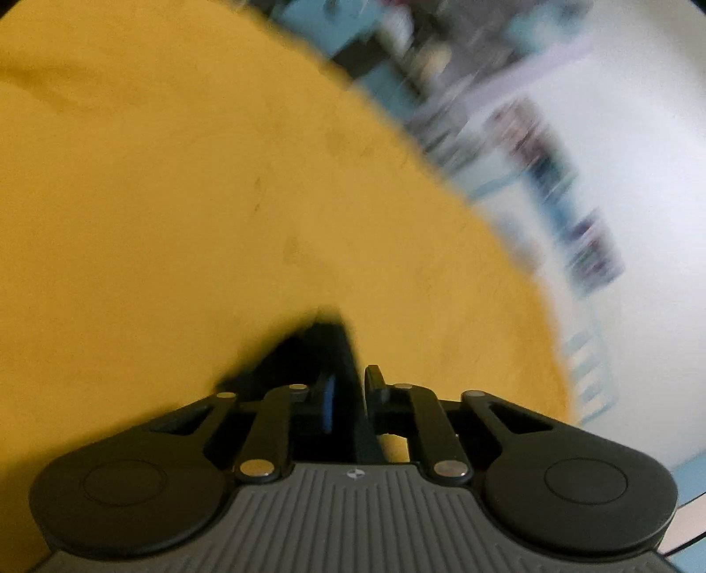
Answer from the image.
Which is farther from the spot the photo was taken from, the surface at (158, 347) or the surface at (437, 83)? the surface at (437, 83)
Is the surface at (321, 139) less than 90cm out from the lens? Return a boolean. true
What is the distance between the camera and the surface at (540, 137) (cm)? 170.5cm
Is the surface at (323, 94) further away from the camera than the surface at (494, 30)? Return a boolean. false
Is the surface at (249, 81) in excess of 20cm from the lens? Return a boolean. true
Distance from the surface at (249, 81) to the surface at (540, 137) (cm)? 209.2cm
